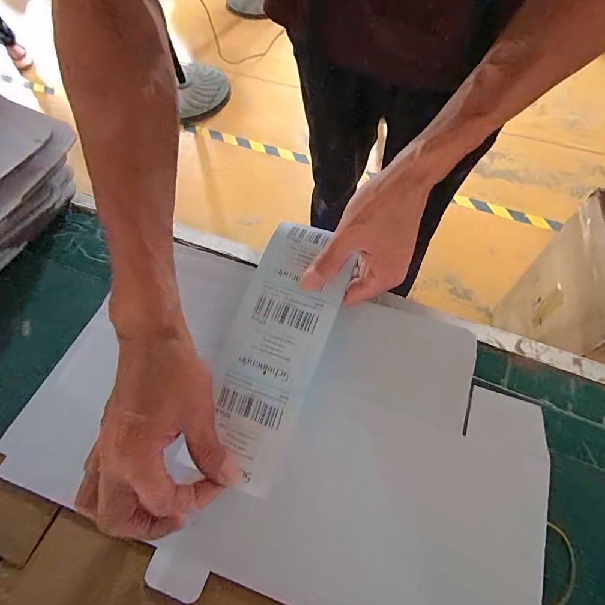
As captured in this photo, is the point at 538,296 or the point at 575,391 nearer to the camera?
the point at 575,391

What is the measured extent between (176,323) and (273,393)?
96 mm

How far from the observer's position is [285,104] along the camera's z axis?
76.49 inches

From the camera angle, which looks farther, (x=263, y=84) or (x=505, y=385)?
(x=263, y=84)

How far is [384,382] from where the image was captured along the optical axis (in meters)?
0.365

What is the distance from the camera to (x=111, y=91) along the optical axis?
277 mm

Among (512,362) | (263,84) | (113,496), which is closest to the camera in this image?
(113,496)

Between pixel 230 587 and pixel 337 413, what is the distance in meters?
0.161

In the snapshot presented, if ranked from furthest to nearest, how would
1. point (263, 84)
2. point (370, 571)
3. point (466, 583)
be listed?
1. point (263, 84)
2. point (370, 571)
3. point (466, 583)

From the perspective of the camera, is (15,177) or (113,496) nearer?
(113,496)

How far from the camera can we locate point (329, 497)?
35.2cm

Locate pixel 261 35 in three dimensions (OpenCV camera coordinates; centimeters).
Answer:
(-20.7, -138.1, 191.7)

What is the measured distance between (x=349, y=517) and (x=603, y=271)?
621 millimetres

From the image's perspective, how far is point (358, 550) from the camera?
32.4 cm

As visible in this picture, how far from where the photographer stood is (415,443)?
0.331 m

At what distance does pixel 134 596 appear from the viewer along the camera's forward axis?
0.282m

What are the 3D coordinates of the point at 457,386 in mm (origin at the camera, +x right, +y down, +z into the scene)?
(138, 74, 326)

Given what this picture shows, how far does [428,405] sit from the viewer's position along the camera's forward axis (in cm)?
33.2

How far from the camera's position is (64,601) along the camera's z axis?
0.928 ft

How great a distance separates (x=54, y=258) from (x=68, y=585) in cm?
31.9

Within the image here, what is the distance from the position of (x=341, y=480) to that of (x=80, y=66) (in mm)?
399

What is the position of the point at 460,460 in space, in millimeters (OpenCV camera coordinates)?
(134, 133, 312)
